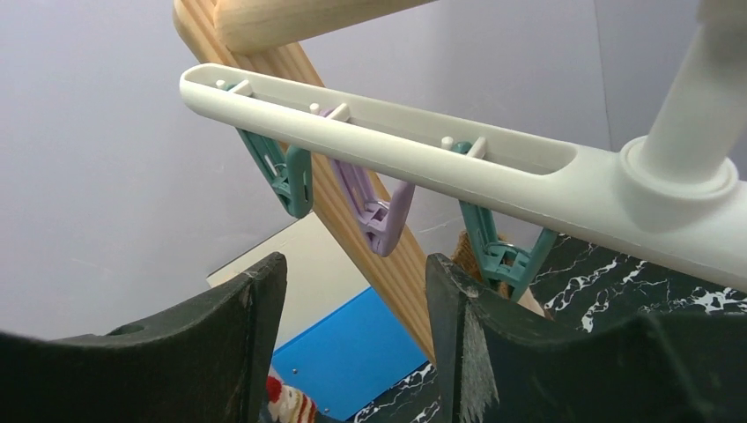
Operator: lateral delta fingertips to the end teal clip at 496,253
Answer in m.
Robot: Roughly 0.053 m right for the end teal clip at 496,253.
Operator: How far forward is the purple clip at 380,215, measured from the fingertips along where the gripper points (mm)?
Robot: Around 28 mm to go.
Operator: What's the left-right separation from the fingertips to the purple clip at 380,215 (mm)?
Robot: Estimate: 11 mm right.
